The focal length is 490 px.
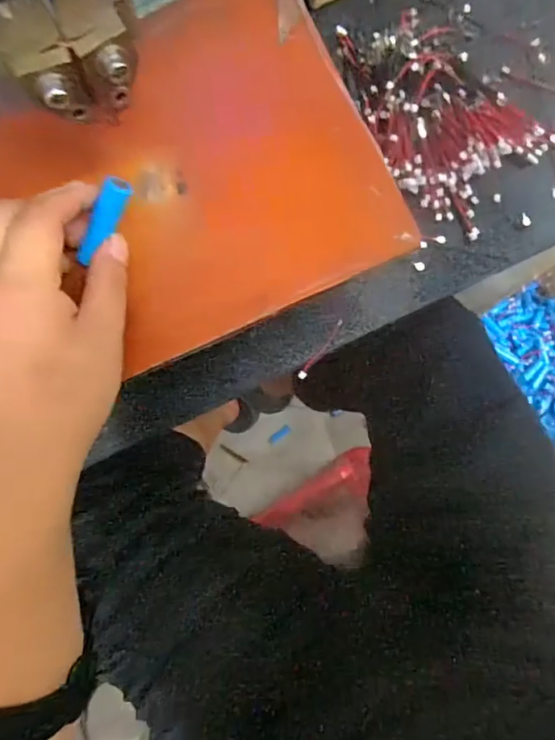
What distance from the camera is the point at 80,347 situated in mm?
220

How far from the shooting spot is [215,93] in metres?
0.288

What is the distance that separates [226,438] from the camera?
1055 mm

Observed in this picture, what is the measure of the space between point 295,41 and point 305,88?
0.028 meters

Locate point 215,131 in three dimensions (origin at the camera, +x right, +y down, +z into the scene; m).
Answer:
(-0.037, -0.141, 0.288)

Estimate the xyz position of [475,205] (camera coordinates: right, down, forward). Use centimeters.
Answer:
(15.7, -13.0, 38.4)

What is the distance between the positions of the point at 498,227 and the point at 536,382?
567 mm

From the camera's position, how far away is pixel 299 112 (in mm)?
288

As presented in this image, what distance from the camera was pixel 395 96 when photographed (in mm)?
381

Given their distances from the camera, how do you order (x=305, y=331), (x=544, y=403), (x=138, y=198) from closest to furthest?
(x=138, y=198)
(x=305, y=331)
(x=544, y=403)

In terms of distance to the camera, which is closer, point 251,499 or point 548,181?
point 548,181

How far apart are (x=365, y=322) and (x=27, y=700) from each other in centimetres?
31.2

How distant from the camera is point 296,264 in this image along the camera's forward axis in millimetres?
287

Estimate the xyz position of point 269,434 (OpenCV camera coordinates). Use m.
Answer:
(-0.017, 0.140, 1.063)

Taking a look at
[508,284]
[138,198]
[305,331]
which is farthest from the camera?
[508,284]

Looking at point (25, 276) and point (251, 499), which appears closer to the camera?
point (25, 276)

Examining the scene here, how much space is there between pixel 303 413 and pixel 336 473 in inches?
7.33

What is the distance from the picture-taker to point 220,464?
103.9 cm

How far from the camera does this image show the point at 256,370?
38.3 centimetres

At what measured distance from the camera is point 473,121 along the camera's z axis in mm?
378

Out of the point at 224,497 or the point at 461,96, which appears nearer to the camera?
the point at 461,96

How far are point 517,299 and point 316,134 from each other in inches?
29.43

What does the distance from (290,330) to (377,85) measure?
21.1 centimetres
